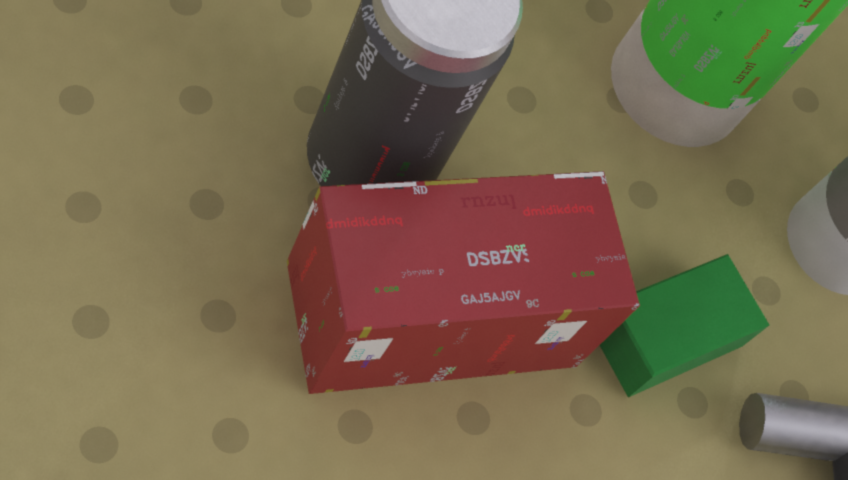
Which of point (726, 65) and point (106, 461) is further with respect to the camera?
point (726, 65)

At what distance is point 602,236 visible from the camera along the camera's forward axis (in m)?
0.617

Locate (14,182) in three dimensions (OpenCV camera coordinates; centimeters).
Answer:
(-18.3, -2.6, 63.9)

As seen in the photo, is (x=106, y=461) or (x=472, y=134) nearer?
(x=106, y=461)

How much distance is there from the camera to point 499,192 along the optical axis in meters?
0.612

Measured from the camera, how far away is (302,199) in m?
0.674

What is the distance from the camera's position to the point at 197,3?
2.313 feet

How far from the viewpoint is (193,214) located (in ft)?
2.152

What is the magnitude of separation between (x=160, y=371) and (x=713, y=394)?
0.863 feet

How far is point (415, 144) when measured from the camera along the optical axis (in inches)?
24.17

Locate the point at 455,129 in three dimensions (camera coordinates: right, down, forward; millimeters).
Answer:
(14, -47, 614)

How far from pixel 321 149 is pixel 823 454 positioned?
10.81 inches

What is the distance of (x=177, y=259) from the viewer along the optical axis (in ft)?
2.115

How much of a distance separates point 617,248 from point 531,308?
0.052 metres

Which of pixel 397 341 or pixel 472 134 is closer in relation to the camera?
pixel 397 341

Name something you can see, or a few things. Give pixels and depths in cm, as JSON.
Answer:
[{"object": "block", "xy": [683, 325], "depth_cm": 66.3}]

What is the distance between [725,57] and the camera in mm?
676

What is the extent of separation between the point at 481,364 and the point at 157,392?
143 millimetres
